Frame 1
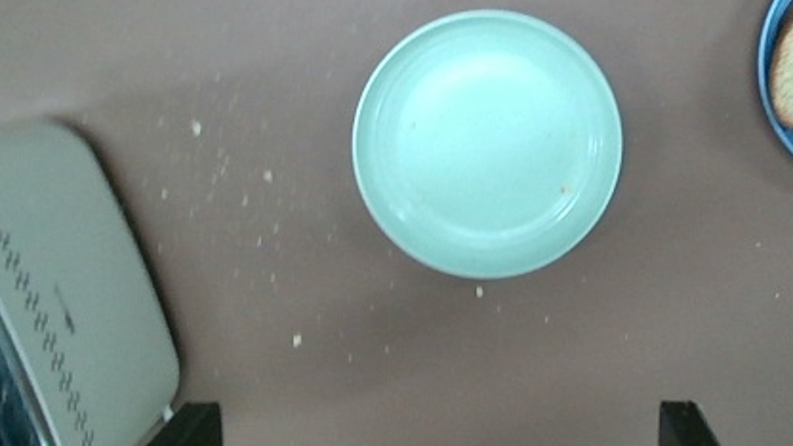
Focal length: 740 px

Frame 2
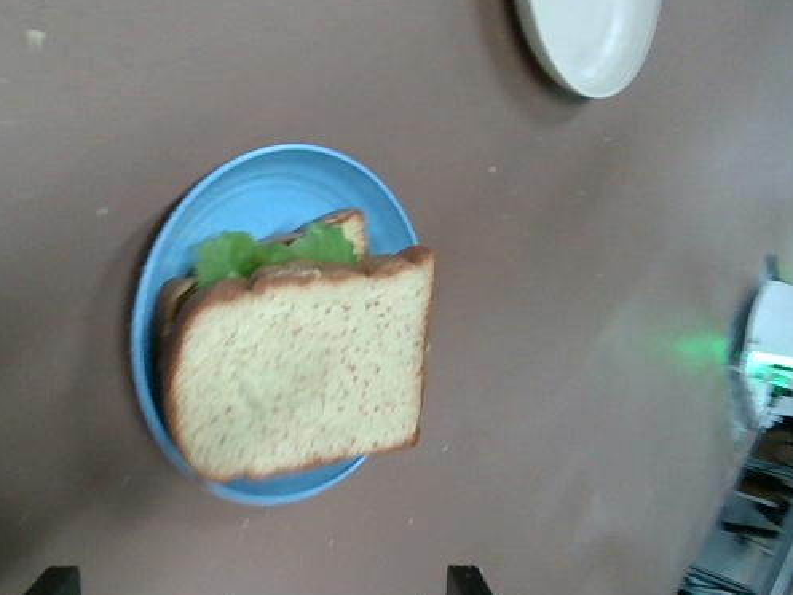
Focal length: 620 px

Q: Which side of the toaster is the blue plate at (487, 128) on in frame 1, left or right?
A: right
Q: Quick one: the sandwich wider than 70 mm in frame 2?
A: yep
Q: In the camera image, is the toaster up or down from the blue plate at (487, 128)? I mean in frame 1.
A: down
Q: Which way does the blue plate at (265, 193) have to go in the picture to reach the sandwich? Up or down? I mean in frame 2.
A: down
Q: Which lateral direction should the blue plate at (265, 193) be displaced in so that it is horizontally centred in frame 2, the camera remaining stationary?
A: right
